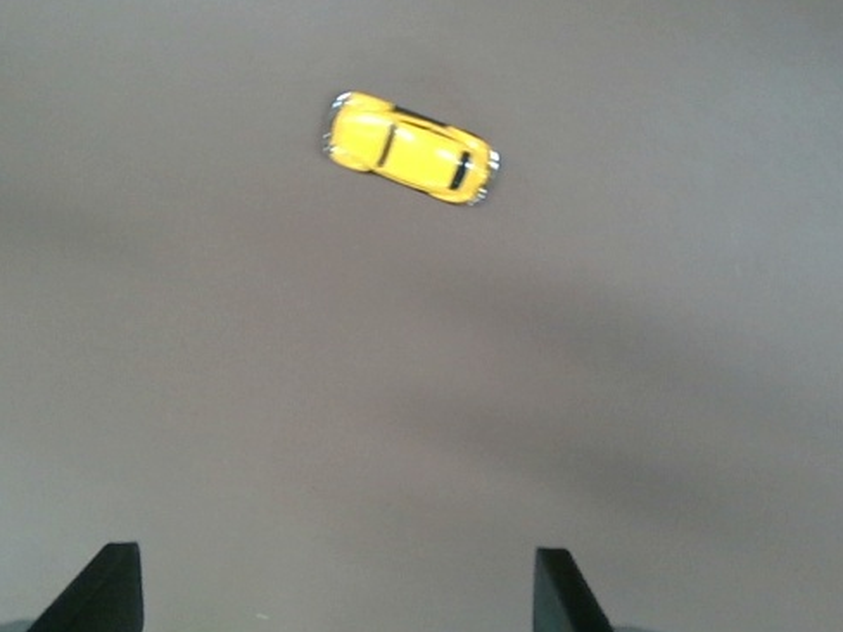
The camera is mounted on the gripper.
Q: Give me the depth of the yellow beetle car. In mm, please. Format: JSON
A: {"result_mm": 418}
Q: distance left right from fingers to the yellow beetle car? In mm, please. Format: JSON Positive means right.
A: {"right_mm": 5}
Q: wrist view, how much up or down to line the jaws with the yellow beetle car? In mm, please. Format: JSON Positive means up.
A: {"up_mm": 144}
